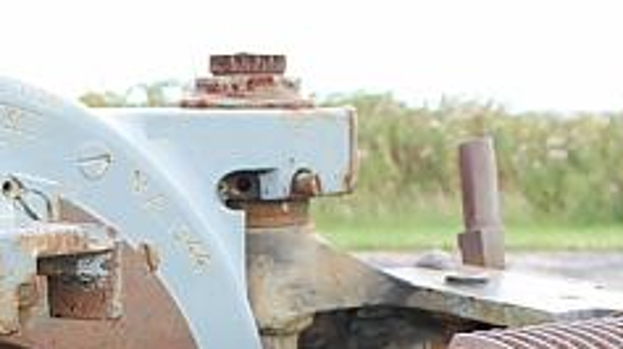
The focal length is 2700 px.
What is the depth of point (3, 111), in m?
1.663
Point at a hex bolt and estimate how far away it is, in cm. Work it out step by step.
Pixel: (245, 82)
Opposite edges: (187, 90), (298, 82)
Apparent span = sqrt((298 - 187)^2 + (90 - 82)^2) = 111 px
Actual span ≈ 8.1 cm
Distance from the camera = focal length * actual span / apparent span = 2700 * 8.1 / 111 = 197.0 cm
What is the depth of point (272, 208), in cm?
197.6
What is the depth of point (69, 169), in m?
1.701
